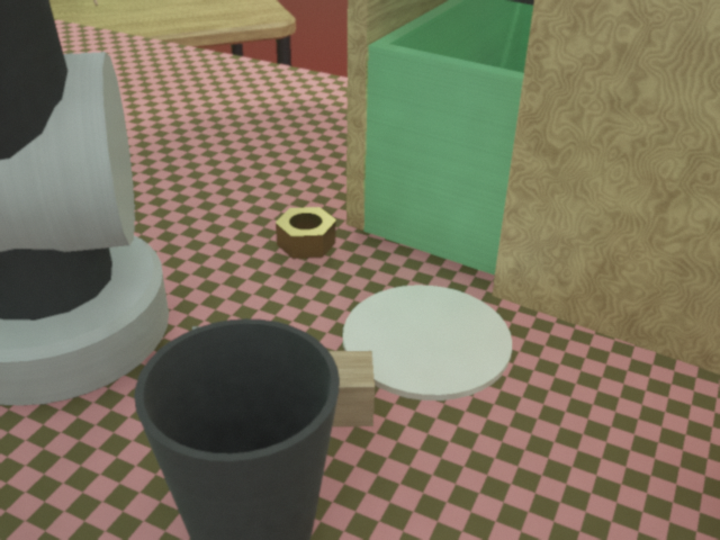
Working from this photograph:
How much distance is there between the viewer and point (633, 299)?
15.63 inches

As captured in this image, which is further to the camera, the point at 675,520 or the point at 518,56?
the point at 518,56

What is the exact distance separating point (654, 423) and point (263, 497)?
201mm

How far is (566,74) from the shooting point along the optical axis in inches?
14.06

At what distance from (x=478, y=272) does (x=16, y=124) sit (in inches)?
10.49

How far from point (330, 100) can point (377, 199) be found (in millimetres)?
229

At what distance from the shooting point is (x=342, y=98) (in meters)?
0.673

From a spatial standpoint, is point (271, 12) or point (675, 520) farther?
point (271, 12)

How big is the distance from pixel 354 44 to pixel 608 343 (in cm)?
21.0

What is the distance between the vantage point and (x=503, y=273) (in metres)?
0.432

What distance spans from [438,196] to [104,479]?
0.232 m

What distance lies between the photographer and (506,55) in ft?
1.936

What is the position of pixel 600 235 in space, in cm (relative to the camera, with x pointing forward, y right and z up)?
(38.9, 12.1, 1.7)

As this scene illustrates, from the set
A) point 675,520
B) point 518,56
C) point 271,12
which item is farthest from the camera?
point 271,12

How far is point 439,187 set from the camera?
1.442ft

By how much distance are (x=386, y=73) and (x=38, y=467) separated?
0.260 metres

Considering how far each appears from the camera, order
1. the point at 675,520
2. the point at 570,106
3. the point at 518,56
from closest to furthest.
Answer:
the point at 675,520
the point at 570,106
the point at 518,56

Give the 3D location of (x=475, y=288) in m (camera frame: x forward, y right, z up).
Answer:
(0.449, 0.067, -0.011)

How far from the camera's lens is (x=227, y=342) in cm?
29.8

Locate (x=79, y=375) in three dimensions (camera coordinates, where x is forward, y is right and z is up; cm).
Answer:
(36.1, -13.1, -4.9)

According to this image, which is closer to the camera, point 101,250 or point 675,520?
point 675,520

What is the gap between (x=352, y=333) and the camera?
408 mm

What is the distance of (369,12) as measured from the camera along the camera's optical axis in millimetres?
408
